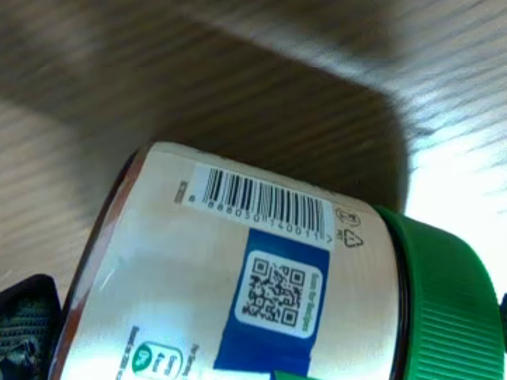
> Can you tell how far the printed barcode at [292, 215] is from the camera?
Approximately 9.1 centimetres.
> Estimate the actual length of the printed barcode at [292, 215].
Roughly 3.0 centimetres.
